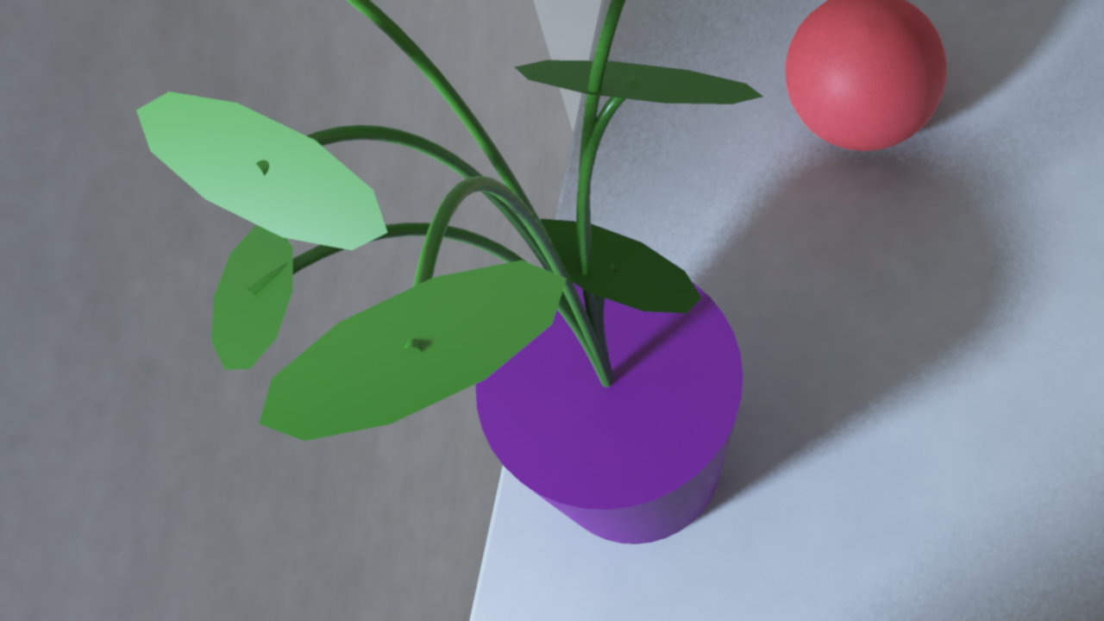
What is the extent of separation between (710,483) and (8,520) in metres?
0.296

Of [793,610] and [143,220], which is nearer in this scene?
[793,610]

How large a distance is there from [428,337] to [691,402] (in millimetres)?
308

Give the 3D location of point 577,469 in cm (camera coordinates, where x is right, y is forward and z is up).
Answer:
(0.9, 76.2, -5.8)

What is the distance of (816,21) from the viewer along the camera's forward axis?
857mm

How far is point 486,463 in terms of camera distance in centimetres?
167.4

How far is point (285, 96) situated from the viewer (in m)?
1.133

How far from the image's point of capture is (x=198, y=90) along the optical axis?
101.5 centimetres

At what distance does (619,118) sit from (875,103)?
0.126m

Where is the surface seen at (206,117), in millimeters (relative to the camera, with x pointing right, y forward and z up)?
(-88, 531, 49)

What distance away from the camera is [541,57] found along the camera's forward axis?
1.696m

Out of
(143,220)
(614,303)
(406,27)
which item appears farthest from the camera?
(406,27)

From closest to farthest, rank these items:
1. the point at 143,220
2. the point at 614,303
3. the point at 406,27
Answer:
1. the point at 614,303
2. the point at 143,220
3. the point at 406,27

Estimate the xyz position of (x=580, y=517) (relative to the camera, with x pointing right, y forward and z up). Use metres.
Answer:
(0.011, 0.785, -0.077)

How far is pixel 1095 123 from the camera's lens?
2.901ft

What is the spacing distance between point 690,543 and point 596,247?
0.183m

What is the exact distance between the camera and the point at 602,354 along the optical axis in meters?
0.746

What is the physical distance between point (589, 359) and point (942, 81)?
0.658ft

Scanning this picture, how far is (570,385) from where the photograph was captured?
775mm

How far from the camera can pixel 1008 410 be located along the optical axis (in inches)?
33.05

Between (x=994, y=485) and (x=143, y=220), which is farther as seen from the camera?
(x=143, y=220)

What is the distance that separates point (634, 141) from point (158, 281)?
0.244 m

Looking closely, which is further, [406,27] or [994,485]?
[406,27]
